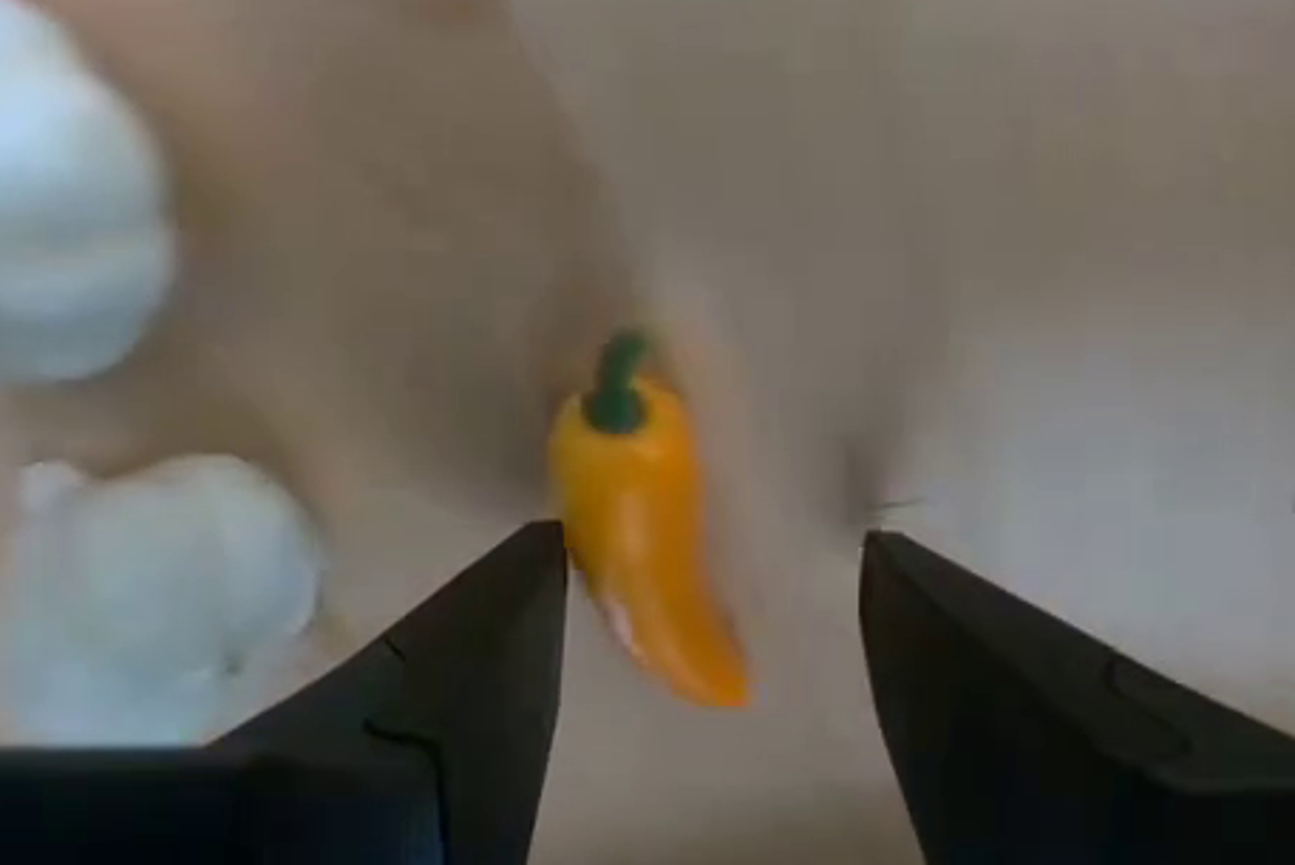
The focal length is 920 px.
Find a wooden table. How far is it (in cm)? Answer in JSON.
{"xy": [1146, 316], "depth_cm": 8.9}
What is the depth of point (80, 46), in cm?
8.7
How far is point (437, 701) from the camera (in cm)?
6.4
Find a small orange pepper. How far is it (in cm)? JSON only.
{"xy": [644, 540], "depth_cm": 9.8}
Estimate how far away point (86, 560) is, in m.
0.097
